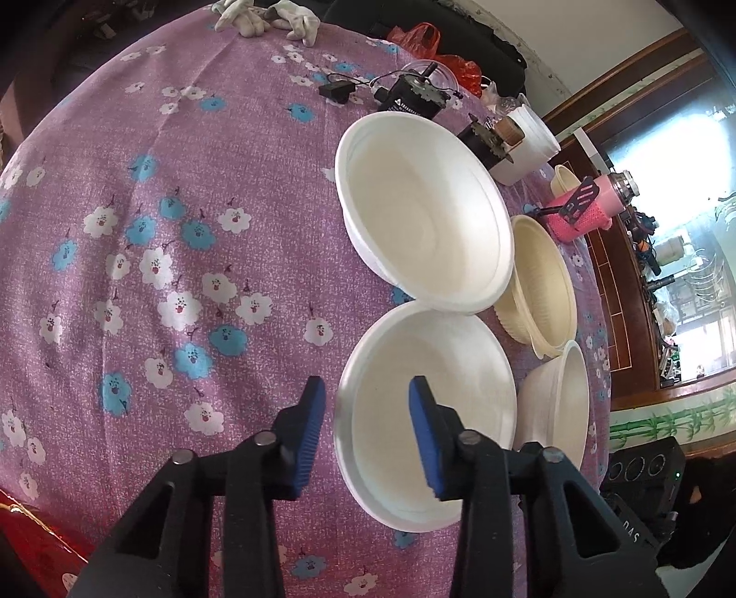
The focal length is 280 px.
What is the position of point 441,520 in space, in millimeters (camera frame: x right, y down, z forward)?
(41, 116, 120)

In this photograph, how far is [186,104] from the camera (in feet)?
0.503

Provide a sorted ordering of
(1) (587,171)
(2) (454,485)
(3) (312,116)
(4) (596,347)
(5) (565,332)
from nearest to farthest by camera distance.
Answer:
(2) (454,485)
(3) (312,116)
(5) (565,332)
(4) (596,347)
(1) (587,171)

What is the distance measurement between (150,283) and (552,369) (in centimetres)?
27.8

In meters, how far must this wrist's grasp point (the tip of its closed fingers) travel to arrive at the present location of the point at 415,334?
0.041

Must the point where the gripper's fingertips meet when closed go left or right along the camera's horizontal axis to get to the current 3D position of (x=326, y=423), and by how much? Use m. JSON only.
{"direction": "left", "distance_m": 0.023}

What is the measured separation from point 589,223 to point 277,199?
0.459 m

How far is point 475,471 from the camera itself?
2.37 inches

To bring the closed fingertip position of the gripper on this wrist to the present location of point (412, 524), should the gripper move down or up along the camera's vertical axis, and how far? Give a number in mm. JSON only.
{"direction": "down", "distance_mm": 74}

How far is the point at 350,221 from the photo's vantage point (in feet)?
0.443

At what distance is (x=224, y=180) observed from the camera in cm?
15.9

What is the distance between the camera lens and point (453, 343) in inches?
6.49

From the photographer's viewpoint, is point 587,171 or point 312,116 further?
point 587,171

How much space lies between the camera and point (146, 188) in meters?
0.129

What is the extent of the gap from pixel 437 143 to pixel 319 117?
0.114 metres

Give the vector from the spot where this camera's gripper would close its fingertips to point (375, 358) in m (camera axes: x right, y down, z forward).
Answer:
(0.004, -0.011, 0.006)

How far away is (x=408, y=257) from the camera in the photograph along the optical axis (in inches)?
8.23

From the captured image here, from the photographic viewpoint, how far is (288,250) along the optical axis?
0.554ft

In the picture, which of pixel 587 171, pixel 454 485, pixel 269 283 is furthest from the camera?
pixel 587 171

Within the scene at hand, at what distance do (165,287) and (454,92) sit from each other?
1.140 ft

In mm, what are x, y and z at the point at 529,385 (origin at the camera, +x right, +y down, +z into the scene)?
(132, 61, 198)

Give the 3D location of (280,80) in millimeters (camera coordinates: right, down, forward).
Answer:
(-89, -235, 209)

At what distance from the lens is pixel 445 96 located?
24.1cm

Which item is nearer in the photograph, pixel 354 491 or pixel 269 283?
pixel 354 491

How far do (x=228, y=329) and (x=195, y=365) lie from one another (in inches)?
1.07

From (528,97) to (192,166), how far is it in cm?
185.1

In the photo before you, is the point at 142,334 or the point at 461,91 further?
the point at 461,91
